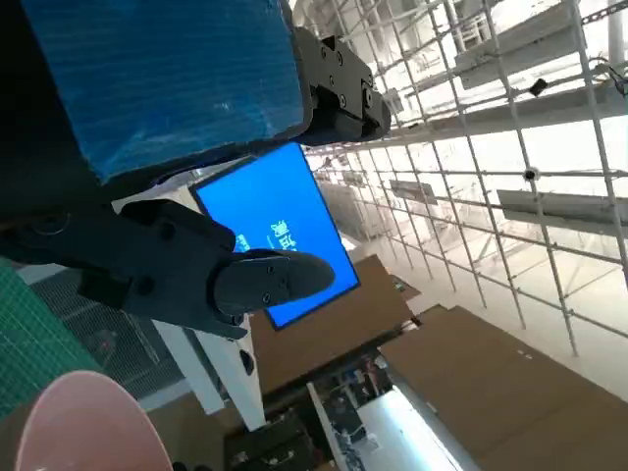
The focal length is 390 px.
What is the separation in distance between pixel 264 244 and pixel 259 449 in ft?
6.96

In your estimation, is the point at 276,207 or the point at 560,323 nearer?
the point at 276,207

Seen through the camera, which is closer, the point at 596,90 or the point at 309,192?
the point at 309,192

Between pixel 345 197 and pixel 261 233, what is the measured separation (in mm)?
4698

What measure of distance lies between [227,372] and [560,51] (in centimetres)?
262.8

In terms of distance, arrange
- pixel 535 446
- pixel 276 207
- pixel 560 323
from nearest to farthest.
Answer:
pixel 276 207 → pixel 535 446 → pixel 560 323

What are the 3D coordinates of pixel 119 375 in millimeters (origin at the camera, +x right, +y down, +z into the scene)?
(-647, 459, 1276)

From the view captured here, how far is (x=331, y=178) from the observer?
5.79m

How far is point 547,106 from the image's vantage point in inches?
100.45

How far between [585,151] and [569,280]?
1.18 meters

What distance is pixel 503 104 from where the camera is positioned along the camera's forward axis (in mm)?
2918

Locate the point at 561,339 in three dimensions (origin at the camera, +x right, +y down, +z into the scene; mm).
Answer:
(2074, 842, 3176)

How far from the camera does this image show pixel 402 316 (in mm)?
3933

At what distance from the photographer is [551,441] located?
7.213 ft

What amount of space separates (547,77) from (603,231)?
1150 mm

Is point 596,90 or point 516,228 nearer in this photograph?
point 596,90

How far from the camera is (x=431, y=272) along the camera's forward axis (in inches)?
196.49

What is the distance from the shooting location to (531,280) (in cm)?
362.4

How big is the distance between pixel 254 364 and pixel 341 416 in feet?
6.47

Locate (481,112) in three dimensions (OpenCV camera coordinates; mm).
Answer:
(1390, -1037, 3155)

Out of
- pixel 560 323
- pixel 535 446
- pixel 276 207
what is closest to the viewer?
pixel 276 207

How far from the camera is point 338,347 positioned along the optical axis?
3650mm

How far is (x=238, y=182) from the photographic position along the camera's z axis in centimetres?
114.1
